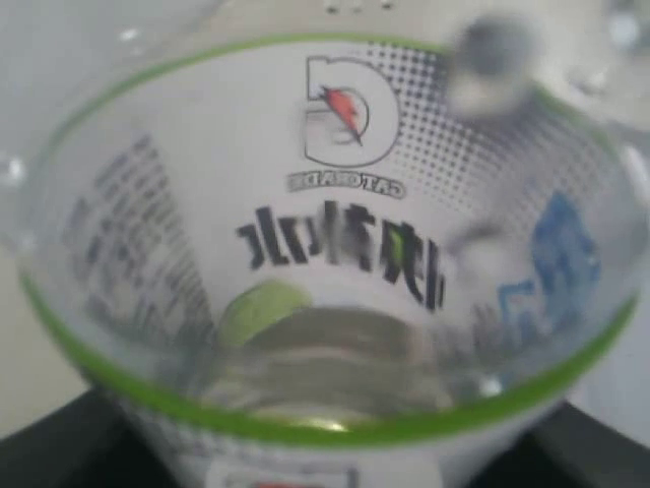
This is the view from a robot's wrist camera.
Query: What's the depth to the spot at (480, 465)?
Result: 6 centimeters.
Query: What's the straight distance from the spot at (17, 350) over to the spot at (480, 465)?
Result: 23 centimeters.
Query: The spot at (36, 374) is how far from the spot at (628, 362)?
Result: 24 centimeters.
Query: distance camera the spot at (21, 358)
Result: 22 centimeters.
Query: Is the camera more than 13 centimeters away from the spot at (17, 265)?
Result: Yes.
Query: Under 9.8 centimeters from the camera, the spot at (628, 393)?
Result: No.
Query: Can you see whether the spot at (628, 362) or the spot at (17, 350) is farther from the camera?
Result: The spot at (17, 350).
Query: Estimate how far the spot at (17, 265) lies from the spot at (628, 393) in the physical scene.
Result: 29 centimeters.
